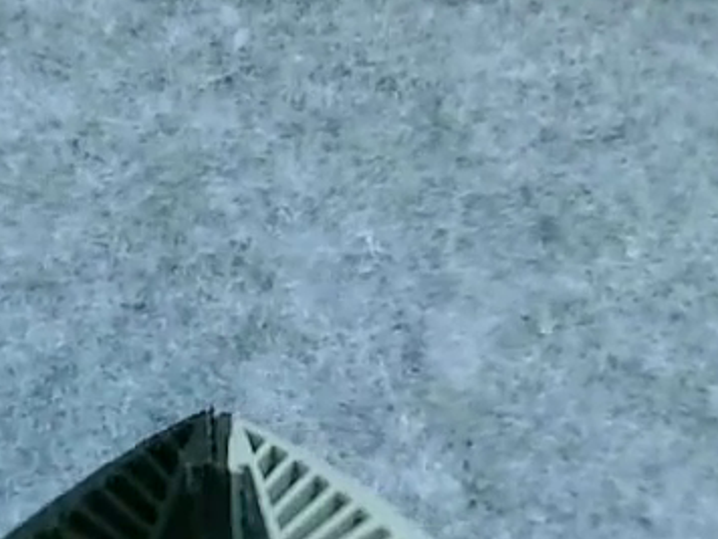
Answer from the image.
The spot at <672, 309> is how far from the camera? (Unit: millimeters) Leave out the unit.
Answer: 135
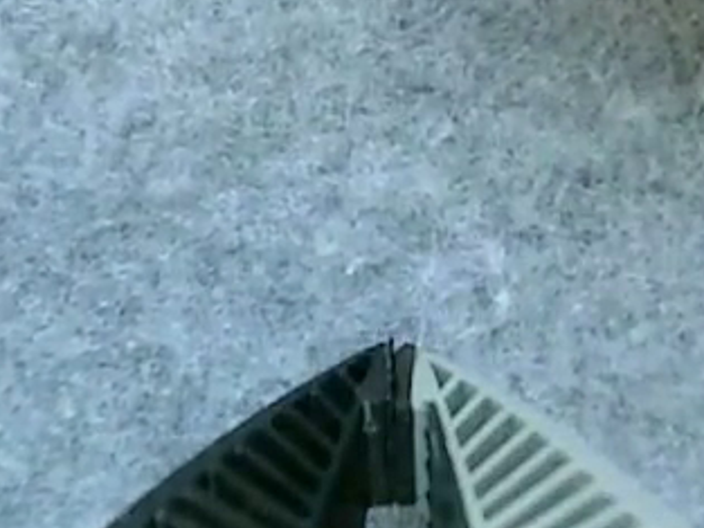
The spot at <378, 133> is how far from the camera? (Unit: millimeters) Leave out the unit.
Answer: 125
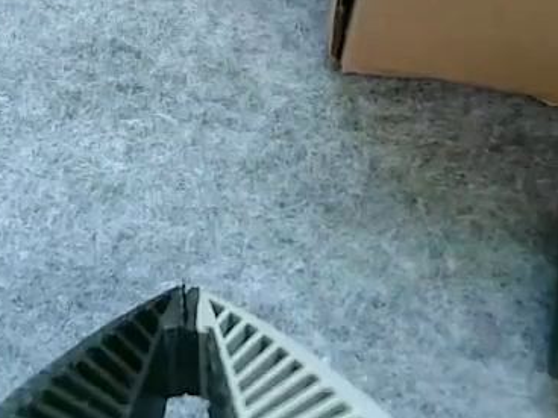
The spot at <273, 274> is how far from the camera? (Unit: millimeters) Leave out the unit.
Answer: 147
